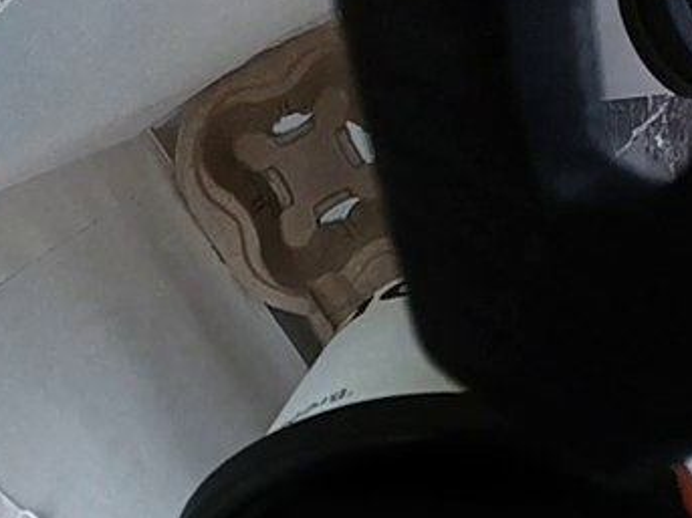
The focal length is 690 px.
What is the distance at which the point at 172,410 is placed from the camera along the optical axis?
1.028 ft

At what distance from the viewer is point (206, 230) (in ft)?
1.03

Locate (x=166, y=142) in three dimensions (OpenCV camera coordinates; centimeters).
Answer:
(-8.3, -5.5, 31.2)

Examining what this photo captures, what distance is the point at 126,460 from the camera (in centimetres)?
30.3

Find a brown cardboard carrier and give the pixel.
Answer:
(285, 184)

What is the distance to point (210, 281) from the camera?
0.32 m

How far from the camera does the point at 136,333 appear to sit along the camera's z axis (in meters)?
0.31

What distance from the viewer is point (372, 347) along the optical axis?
12.0 cm

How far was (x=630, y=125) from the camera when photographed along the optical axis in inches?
16.92

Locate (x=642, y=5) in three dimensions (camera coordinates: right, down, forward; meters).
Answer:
(0.132, -0.121, 0.285)

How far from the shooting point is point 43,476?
0.29 m

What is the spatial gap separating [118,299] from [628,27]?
10.42 inches
